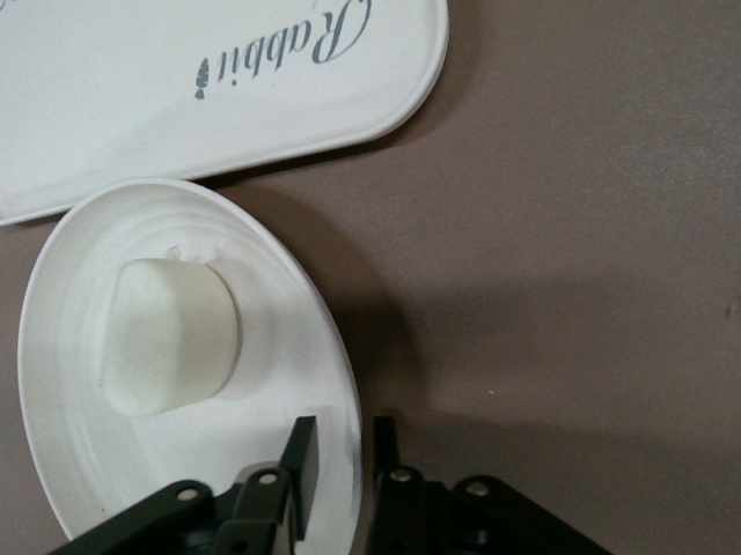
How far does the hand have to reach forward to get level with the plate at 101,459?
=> Roughly 64 mm.
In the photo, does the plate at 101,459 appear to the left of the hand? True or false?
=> True.
